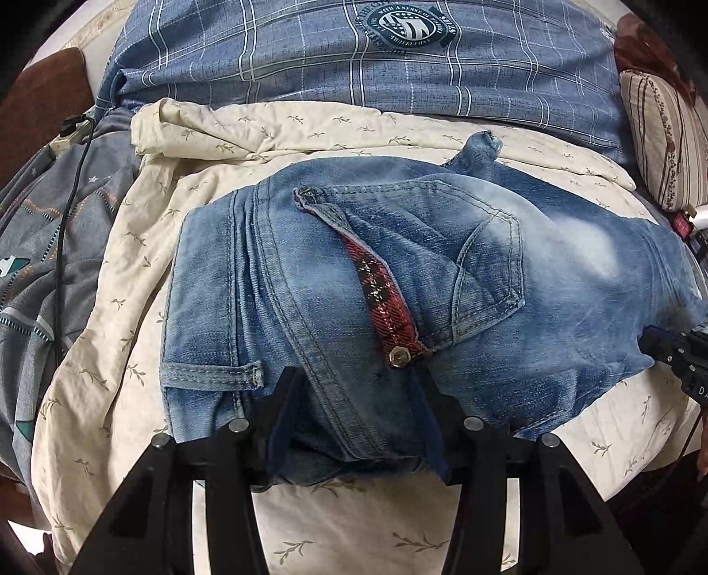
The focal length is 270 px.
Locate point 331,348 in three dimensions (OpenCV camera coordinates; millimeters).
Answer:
(-9, 18, 112)

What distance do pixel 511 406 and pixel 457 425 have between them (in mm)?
54

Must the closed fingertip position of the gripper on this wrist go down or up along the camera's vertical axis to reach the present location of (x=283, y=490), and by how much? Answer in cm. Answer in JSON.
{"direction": "down", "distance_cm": 6.0}

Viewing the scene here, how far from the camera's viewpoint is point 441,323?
0.384ft

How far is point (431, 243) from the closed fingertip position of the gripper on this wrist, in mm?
79

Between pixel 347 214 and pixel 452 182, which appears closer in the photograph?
pixel 347 214

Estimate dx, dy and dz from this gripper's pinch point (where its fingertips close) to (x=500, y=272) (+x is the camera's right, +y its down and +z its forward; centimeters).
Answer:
(8.3, -5.2, 0.5)

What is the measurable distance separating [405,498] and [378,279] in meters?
0.108

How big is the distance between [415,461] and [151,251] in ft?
0.866

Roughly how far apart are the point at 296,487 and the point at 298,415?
4.8cm

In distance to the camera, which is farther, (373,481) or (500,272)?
(500,272)

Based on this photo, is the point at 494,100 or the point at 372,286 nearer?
the point at 372,286

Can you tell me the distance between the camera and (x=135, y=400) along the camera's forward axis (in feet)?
0.428

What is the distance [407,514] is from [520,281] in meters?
0.139

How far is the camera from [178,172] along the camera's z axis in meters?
0.259

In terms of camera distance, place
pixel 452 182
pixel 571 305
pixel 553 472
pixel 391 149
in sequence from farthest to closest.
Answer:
pixel 391 149
pixel 452 182
pixel 571 305
pixel 553 472

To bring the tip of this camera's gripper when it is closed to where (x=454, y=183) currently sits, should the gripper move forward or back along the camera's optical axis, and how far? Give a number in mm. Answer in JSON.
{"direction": "forward", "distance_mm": 36}

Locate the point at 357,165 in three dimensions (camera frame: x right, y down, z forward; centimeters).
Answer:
(0.3, -9.8, 17.4)

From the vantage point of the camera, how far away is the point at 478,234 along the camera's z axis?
14.7 centimetres

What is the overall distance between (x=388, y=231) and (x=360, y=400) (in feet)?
0.278

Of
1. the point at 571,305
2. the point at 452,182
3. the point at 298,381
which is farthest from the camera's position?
the point at 452,182

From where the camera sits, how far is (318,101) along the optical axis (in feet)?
1.015

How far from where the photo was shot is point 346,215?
0.143 metres

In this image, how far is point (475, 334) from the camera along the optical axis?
0.117 m

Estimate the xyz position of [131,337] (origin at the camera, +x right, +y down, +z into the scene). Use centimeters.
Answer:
(-16.7, 2.5, 15.3)

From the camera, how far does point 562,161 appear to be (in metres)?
0.271

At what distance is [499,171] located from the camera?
7.52 inches
